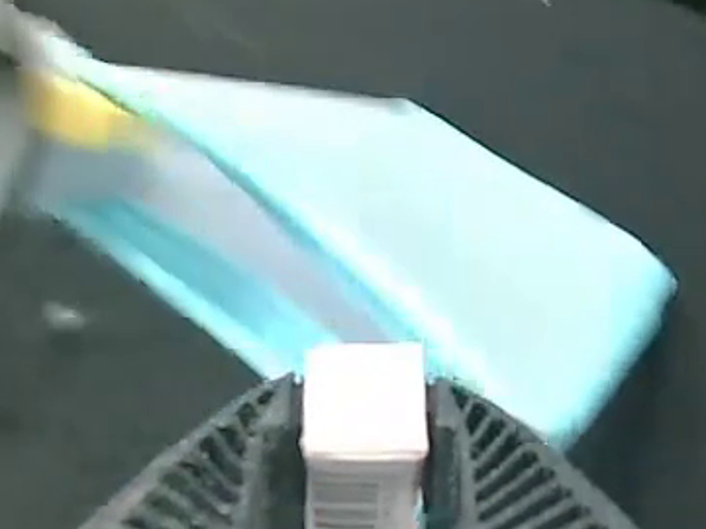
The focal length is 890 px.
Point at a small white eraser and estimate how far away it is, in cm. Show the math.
Location: (359, 496)
Edges: (306, 474), (422, 474)
Apparent size = 422 − 306 = 116 px
Physical size ≈ 1.6 cm
Distance from the camera = focal length × physical size / apparent size = 890 × 1.6 / 116 = 12.3 cm
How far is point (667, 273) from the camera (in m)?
0.33
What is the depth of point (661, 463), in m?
0.28
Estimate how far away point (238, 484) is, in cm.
10.5
